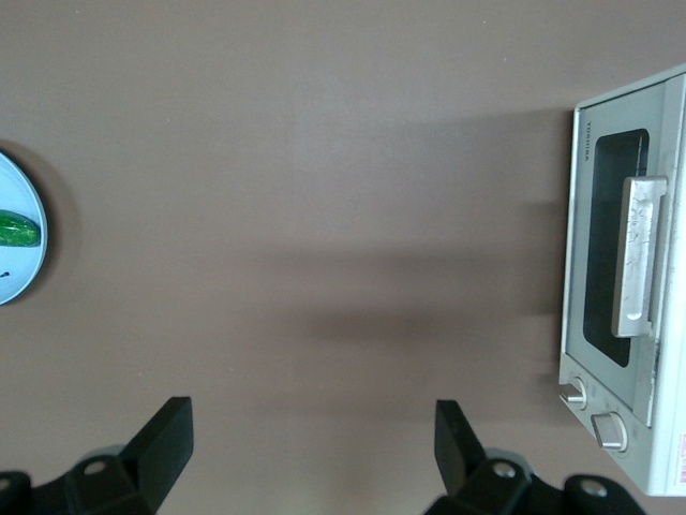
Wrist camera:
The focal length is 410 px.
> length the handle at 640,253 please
around 5.3 inches
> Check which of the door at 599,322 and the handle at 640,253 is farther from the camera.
the door
